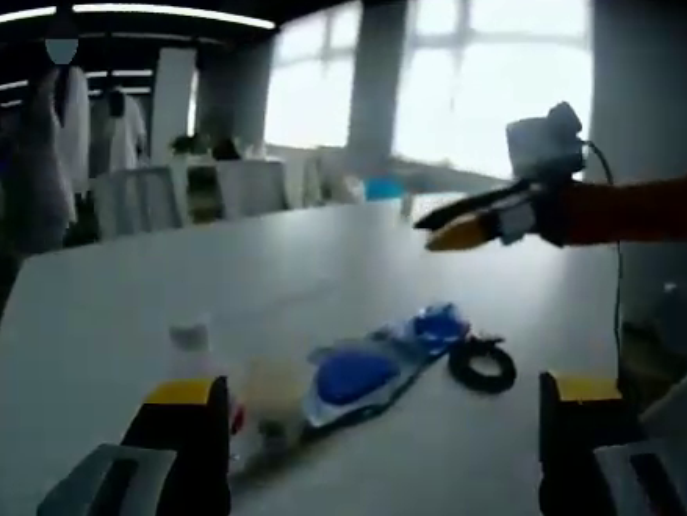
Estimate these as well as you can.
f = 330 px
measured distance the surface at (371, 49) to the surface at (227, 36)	2.99 metres
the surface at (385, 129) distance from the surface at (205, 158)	1.95 metres
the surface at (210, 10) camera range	2.98 metres
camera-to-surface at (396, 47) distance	2.66 metres
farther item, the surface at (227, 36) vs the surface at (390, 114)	The surface at (227, 36)
